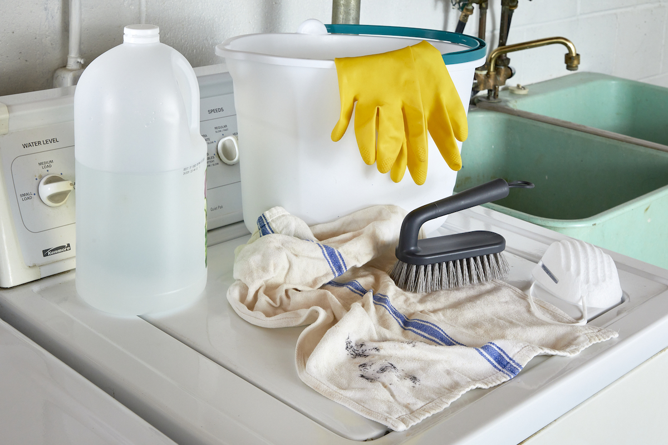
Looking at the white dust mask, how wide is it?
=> 10.2 cm
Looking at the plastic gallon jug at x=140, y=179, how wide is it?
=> 13.7 cm
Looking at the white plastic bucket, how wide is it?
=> 30.9 cm
